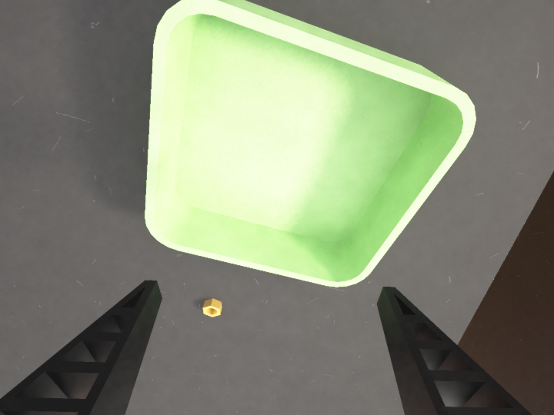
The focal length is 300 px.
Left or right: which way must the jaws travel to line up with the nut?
left

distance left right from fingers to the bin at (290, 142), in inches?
0.5 inches right

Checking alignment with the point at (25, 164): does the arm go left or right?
left

